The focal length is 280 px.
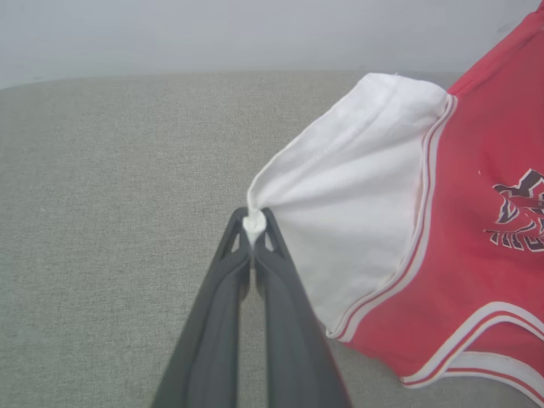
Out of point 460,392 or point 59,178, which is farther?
point 59,178

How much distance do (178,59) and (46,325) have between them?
55.4 cm

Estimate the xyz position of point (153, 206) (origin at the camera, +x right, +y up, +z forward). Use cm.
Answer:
(-11.5, -0.2, 26.7)

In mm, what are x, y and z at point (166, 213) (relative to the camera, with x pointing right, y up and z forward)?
(-100, -9, 264)

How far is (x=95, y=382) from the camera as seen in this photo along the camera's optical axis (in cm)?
19.2

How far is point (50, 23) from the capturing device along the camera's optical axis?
0.481 metres

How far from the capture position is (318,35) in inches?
23.55

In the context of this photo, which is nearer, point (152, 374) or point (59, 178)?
point (152, 374)

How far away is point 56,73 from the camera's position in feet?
1.824

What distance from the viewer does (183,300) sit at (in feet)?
0.737

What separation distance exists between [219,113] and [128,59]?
1.181 feet

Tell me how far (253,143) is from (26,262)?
24.6 centimetres

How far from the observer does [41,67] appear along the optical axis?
0.541 metres

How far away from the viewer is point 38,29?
0.485 metres

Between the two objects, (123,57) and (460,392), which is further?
(123,57)

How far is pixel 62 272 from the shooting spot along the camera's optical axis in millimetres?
227

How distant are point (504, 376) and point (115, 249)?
1.071 feet

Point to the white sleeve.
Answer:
(355, 187)
